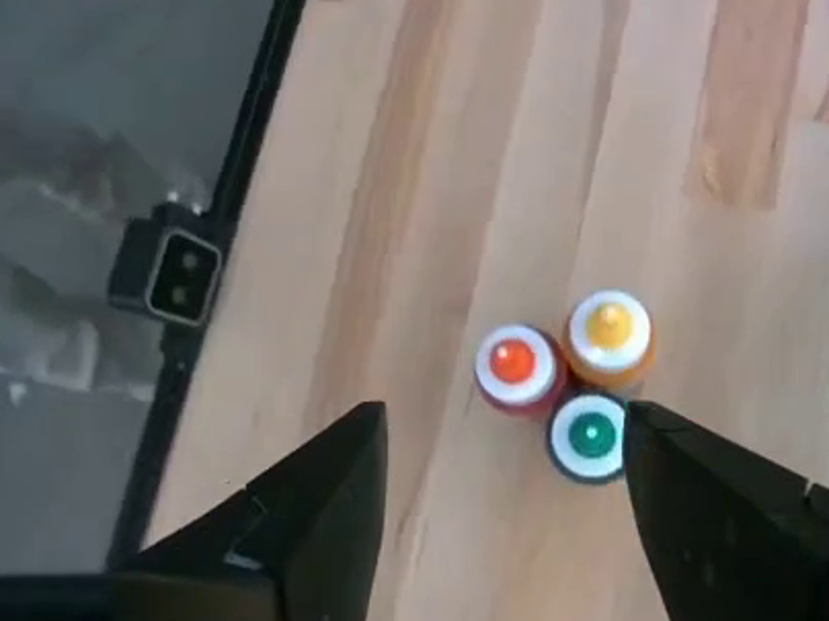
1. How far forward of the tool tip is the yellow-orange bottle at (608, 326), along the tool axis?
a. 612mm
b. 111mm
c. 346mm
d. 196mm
b
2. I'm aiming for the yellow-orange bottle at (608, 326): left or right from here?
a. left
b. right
b
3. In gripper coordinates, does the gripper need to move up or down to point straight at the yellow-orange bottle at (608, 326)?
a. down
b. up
a
